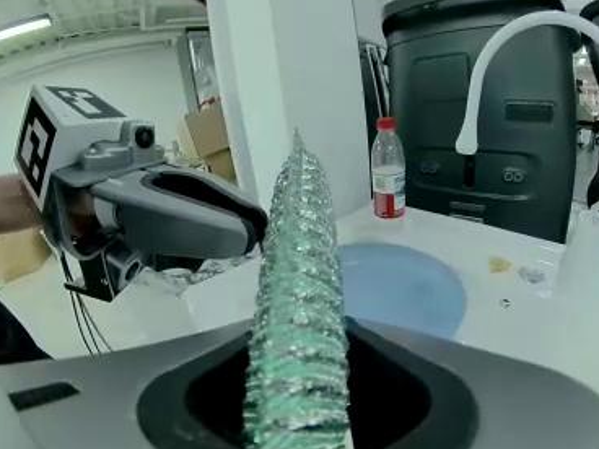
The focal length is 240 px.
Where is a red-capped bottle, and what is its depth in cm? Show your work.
Pixel: (388, 171)
Endpoints: (388, 116), (388, 218)
Size in pixels = 218 - 116 = 102 px
Actual size ~ 19.8 cm
Distance from the camera = focal length * actual size / size in pixels = 240 * 19.8 / 102 = 46.6 cm
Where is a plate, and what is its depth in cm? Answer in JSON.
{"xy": [404, 288], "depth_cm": 36.2}
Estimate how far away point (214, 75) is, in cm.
208.9
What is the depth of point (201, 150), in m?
1.416
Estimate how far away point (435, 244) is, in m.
0.421
